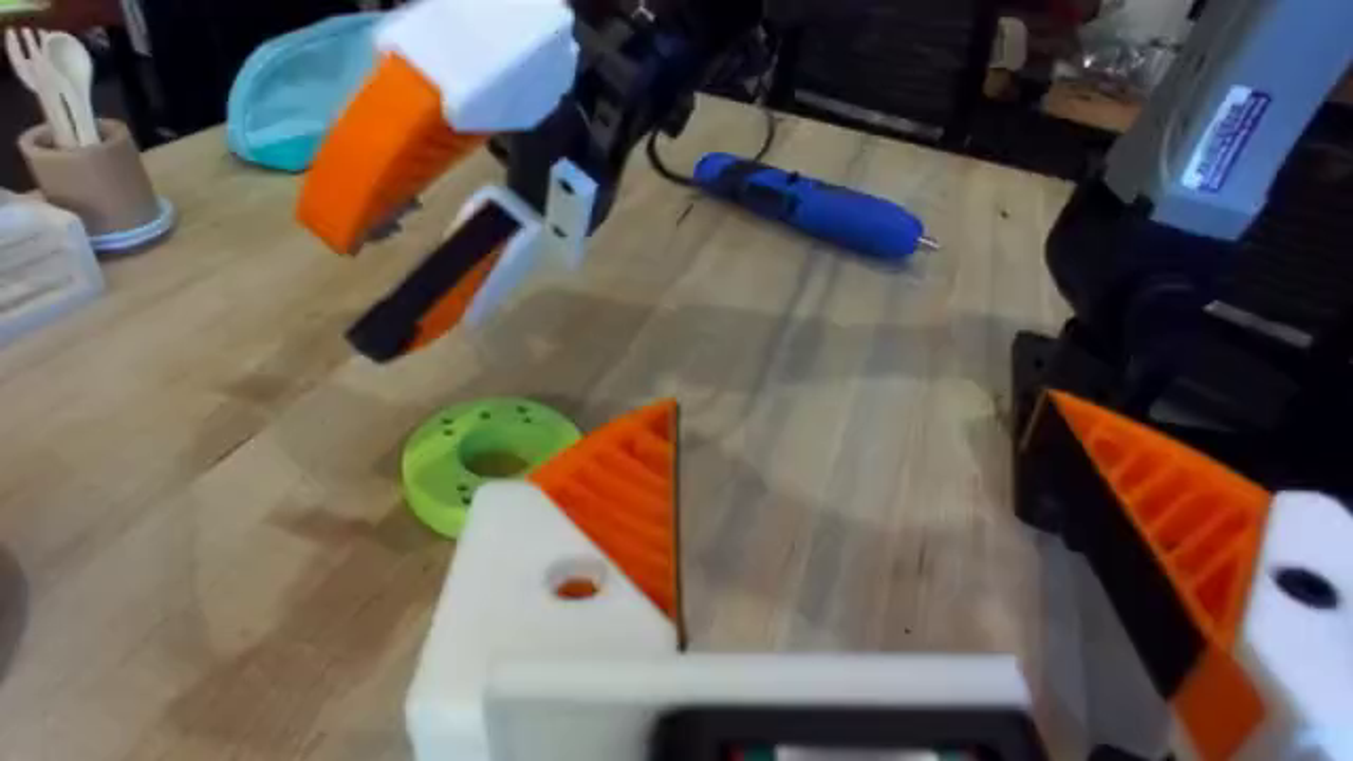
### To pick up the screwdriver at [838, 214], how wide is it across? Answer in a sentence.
I'd say 44 mm.

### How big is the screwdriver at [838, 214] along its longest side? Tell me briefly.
Maybe 223 mm.

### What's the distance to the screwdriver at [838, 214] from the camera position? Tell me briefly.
Looks like 626 mm.

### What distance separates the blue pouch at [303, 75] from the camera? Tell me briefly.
Looks like 622 mm.

